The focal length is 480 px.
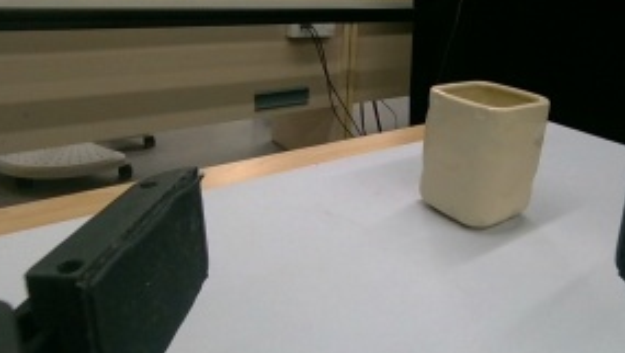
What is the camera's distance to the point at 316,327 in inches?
11.32

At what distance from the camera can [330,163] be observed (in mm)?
528

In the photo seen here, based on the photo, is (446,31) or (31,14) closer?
(31,14)

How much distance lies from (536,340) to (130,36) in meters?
1.352

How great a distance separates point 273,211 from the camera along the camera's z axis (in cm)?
42.3

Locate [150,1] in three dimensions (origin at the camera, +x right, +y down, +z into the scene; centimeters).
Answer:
(-42.8, -46.9, 129.9)

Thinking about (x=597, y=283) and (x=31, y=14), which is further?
(x=31, y=14)

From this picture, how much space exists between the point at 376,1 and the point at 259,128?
118.4 centimetres

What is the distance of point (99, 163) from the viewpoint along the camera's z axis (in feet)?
6.044

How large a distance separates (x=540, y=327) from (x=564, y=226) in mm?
150

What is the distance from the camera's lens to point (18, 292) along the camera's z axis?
31.8 cm

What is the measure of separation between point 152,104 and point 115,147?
84.6cm

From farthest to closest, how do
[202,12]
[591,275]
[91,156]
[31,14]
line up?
1. [91,156]
2. [202,12]
3. [31,14]
4. [591,275]

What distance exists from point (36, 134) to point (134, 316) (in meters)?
1.461

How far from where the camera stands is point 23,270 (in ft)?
1.120

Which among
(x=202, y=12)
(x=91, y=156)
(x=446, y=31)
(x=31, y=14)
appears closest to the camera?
(x=31, y=14)

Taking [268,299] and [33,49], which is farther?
[33,49]

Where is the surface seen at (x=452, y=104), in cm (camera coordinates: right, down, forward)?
(11.2, -5.8, 36.8)

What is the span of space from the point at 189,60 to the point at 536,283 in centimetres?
133.2

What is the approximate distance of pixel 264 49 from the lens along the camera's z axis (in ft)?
5.173

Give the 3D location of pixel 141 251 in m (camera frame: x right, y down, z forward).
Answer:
(-0.025, 0.011, 0.075)

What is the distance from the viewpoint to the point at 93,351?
0.213ft

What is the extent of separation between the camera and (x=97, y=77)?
4.473 ft
